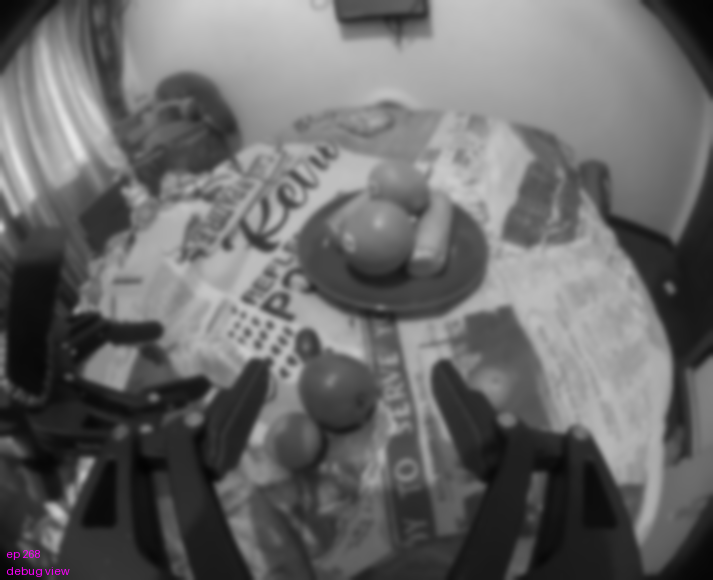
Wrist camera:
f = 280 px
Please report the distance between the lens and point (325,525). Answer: Somewhere near 12.1 centimeters.
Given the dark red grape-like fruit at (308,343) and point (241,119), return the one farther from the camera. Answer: Point (241,119) is farther.
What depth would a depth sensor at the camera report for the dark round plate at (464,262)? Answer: 24.9 centimeters, roughly.
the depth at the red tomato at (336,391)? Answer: 15.0 centimeters from the camera.
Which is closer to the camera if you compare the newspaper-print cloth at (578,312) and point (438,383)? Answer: That would be point (438,383).
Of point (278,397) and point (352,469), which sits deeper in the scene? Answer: Point (278,397) lies farther out.
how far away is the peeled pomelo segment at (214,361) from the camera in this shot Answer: 19.4 centimeters from the camera.
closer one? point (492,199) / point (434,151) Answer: It looks like point (492,199) is nearer.
